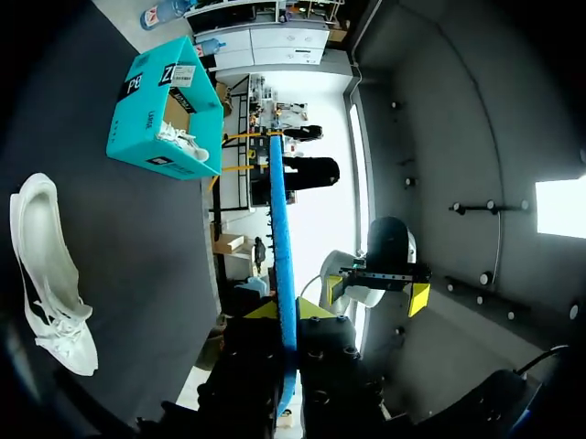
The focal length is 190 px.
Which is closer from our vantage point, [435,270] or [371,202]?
[435,270]

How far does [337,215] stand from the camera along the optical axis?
336.2 cm

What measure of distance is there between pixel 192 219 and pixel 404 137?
3.543 m

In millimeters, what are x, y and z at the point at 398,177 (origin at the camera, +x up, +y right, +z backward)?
(836, 1934, -3032)

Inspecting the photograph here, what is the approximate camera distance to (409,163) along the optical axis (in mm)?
2778

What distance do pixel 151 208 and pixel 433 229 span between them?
3175 millimetres

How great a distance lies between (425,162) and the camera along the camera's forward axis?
239.1cm

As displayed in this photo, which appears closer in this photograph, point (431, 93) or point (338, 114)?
point (431, 93)

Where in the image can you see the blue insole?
[282, 238]

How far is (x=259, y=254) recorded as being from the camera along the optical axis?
286.7 centimetres

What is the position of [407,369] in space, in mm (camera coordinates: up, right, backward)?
(-2826, 2258, -2415)

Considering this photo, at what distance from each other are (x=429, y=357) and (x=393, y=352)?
3.995 ft

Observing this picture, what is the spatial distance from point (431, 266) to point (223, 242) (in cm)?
311.1

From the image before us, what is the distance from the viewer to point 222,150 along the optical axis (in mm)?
3135

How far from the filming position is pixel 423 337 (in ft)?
7.462

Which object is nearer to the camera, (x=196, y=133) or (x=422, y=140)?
(x=196, y=133)

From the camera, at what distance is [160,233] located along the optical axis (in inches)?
18.78

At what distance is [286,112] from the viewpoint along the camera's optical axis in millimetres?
3145
